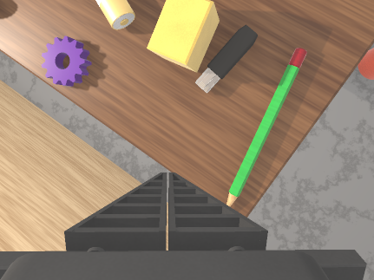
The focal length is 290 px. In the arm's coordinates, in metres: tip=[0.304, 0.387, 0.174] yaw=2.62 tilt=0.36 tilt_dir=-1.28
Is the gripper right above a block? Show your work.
Block: pixel (184, 29)
Spot straight below the gripper: (200, 147)
Offset right in the picture ≈ -0.004 m
Offset up in the picture ≈ 0.082 m
Picture right, in the arm's axes = (cos(yaw), sin(yaw)) = (cos(2.62), sin(2.62)) = (-0.867, 0.498)
Picture up, in the arm's axes = (-sin(yaw), cos(yaw)) = (-0.498, -0.867)
Move = offset right × picture right + offset up × picture up = -0.004 × (-0.867, 0.498) + 0.082 × (-0.498, -0.867) = (-0.037, -0.073) m
New position = tip + move = (0.304, 0.387) + (-0.037, -0.073) = (0.267, 0.314) m
Length of the move = √((-0.037)² + (-0.073)²) = 0.082 m
Lined up (within 0.02 m)? 0.082 ≥ 0.02, so no
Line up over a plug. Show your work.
Plug: pixel (227, 57)
Spot straight below the gripper: (200, 147)
Offset right in the picture ≈ 0.021 m
Offset up in the picture ≈ 0.068 m
Picture right, in the arm's axes = (cos(yaw), sin(yaw)) = (cos(2.62), sin(2.62)) = (-0.867, 0.498)
Picture up, in the arm's axes = (-sin(yaw), cos(yaw)) = (-0.498, -0.867)
Move = offset right × picture right + offset up × picture up = 0.021 × (-0.867, 0.498) + 0.068 × (-0.498, -0.867) = (-0.052, -0.048) m
New position = tip + move = (0.304, 0.387) + (-0.052, -0.048) = (0.252, 0.339) m
Length of the move = √((-0.052)² + (-0.048)²) = 0.071 m
Already lined up (within 0.02 m)? 0.071 ≥ 0.02, so no
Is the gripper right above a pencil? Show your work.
Pencil: pixel (266, 124)
Spot straight below the gripper: (200, 147)
Offset right in the picture ≈ 0.049 m
Offset up in the picture ≈ 0.020 m
Picture right, in the arm's axes = (cos(yaw), sin(yaw)) = (cos(2.62), sin(2.62)) = (-0.867, 0.498)
Picture up, in the arm's axes = (-sin(yaw), cos(yaw)) = (-0.498, -0.867)
Move = offset right × picture right + offset up × picture up = 0.049 × (-0.867, 0.498) + 0.020 × (-0.498, -0.867) = (-0.052, 0.007) m
New position = tip + move = (0.304, 0.387) + (-0.052, 0.007) = (0.252, 0.394) m
Length of the move = √((-0.052)² + 0.007²) = 0.052 m
Lined up (within 0.02 m)? 0.052 ≥ 0.02, so no
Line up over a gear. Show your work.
Gear: pixel (57, 61)
Spot straight below the gripper: (200, 147)
Offset right in the picture ≈ -0.122 m
Offset up in the picture ≈ 0.070 m
Picture right, in the arm's axes = (cos(yaw), sin(yaw)) = (cos(2.62), sin(2.62)) = (-0.867, 0.498)
Picture up, in the arm's axes = (-sin(yaw), cos(yaw)) = (-0.498, -0.867)
Move = offset right × picture right + offset up × picture up = -0.122 × (-0.867, 0.498) + 0.070 × (-0.498, -0.867) = (0.071, -0.121) m
New position = tip + move = (0.304, 0.387) + (0.071, -0.121) = (0.375, 0.266) m
Length of the move = √(0.071² + (-0.121)²) = 0.140 m
Already lined up (within 0.02 m)? 0.140 ≥ 0.02, so no
